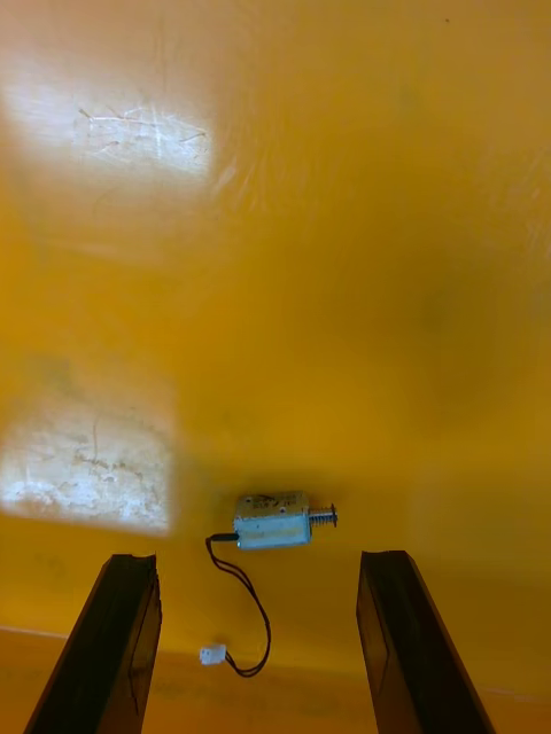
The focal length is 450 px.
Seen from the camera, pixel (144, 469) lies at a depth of 13.1 cm.
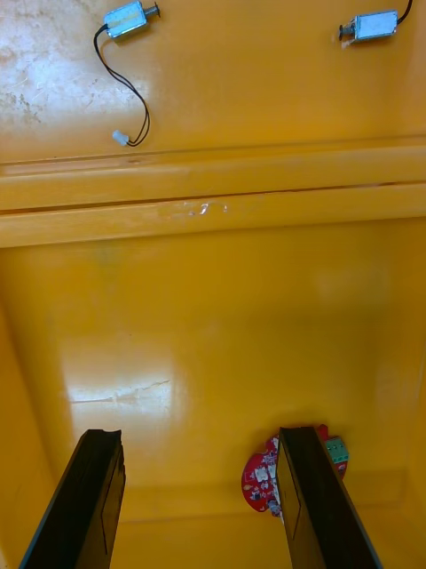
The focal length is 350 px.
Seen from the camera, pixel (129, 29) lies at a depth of 17.9 cm.
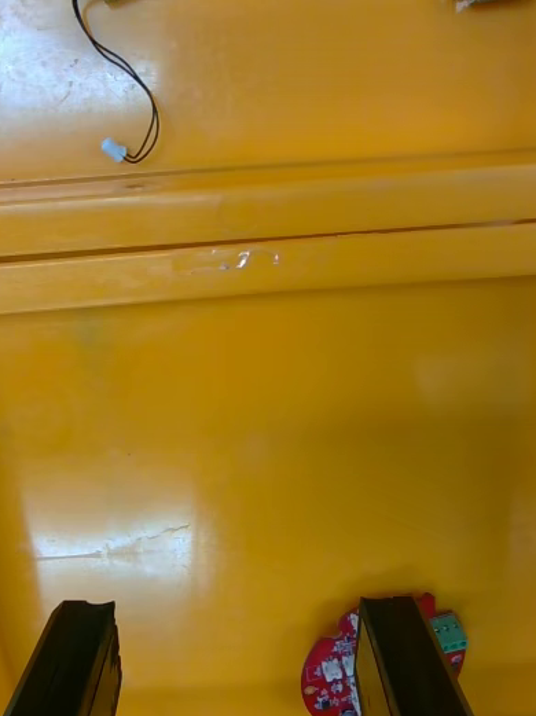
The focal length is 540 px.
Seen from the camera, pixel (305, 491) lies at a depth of 25.6 cm.
